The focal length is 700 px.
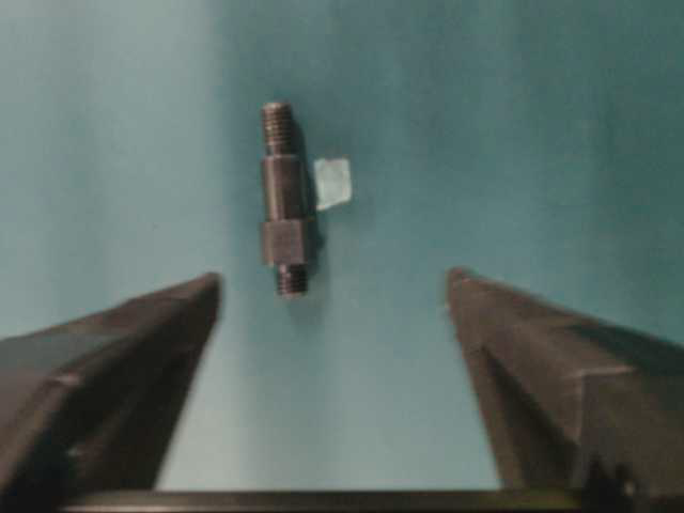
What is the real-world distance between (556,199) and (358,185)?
0.231 ft

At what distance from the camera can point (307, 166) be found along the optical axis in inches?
9.66

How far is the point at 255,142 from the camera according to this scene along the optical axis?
0.24 m

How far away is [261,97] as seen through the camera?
0.24 m

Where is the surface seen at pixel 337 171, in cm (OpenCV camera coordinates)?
(0.0, -3.4, 24.6)

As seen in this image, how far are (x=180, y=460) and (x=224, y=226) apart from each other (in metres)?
0.09

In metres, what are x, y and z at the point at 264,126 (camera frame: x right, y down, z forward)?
(-0.025, -0.048, 0.236)

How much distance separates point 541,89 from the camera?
24.1 cm

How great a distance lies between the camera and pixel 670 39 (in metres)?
0.24

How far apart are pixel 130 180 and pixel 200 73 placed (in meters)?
0.04

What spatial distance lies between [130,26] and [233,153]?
0.181ft

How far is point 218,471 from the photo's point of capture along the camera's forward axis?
262 millimetres

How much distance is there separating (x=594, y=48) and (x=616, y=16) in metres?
0.01

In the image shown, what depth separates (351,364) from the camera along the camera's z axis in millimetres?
256

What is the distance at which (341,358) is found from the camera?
0.26m

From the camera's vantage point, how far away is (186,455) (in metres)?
0.26

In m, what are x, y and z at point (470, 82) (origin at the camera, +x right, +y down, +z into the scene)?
(0.046, -0.064, 0.241)

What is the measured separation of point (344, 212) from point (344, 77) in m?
0.05
